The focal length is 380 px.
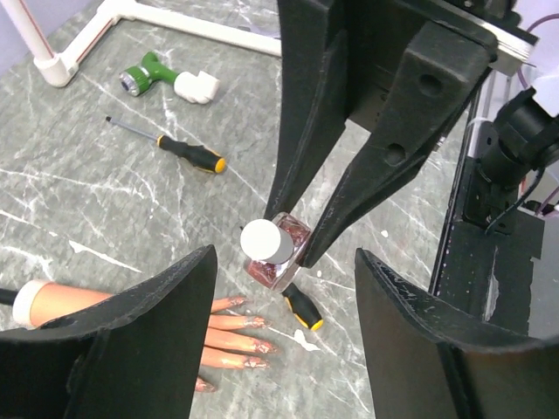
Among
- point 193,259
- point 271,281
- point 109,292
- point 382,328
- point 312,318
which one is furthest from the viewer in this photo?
point 109,292

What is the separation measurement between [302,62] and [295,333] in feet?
1.15

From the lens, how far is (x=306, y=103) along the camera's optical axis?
0.15 metres

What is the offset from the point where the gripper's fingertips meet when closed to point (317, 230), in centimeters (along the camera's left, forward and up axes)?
(-1.5, 2.5, 0.9)

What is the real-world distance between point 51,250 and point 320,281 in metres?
0.33

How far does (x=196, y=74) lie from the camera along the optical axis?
0.63 meters

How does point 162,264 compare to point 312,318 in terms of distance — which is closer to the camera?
point 312,318

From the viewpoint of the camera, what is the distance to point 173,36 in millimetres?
671

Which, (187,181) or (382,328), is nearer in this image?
(382,328)

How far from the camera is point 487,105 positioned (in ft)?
2.04

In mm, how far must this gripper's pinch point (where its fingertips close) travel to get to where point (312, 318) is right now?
285

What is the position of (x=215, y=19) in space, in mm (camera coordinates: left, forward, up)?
(117, 701, 350)

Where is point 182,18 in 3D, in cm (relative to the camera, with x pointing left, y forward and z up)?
(16.6, 66.1, 33.0)

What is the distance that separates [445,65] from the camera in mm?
103

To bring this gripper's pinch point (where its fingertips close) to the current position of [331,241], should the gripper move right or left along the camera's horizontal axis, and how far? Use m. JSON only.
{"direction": "right", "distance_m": 0.022}

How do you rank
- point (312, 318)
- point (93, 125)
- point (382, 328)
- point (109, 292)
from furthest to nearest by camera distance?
1. point (93, 125)
2. point (109, 292)
3. point (312, 318)
4. point (382, 328)

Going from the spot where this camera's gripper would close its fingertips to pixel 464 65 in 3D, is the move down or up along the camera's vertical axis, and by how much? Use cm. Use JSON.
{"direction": "up", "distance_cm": 5.8}

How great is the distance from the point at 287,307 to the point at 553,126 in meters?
0.37

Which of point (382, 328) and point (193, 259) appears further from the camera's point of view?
point (193, 259)

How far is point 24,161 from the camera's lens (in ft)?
1.74

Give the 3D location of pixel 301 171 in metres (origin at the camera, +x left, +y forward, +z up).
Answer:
(-0.011, 0.175, 0.018)

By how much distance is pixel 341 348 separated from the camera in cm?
42.2

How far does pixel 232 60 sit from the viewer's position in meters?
0.65

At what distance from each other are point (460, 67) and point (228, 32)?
0.62 metres

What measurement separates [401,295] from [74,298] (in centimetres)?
39.7

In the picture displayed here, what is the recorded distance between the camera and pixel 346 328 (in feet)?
1.42

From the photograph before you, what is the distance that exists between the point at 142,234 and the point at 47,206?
13.1 centimetres
